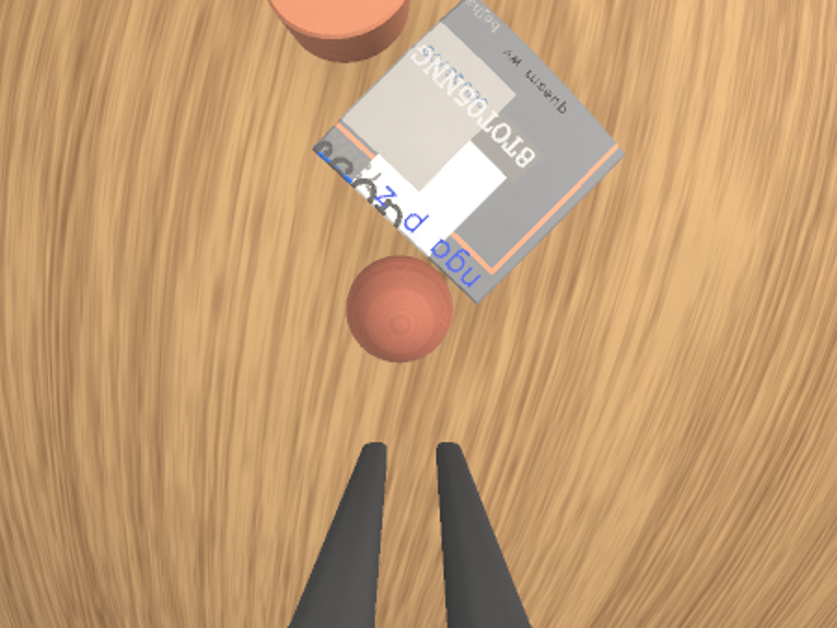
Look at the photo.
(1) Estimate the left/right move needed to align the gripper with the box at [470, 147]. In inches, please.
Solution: 0.8 in right.
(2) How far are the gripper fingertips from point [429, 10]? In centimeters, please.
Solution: About 16.5 cm.
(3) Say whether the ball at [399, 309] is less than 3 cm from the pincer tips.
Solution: No.
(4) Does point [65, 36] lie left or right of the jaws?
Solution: Left.
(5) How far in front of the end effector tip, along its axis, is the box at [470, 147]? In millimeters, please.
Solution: About 77 mm.
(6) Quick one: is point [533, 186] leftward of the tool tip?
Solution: No.
